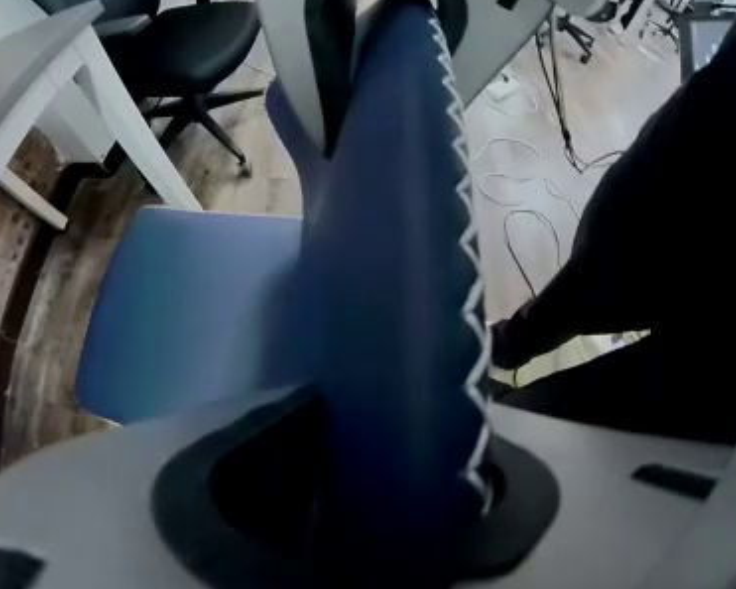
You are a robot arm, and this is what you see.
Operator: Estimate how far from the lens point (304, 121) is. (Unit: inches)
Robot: 4.3 in
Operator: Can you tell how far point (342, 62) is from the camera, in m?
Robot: 0.092 m
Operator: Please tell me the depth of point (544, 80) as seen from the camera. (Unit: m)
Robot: 1.303 m
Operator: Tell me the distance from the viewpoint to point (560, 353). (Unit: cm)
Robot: 89.8 cm
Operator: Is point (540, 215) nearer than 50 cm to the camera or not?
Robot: no
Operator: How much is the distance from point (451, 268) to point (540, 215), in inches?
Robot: 47.2 in
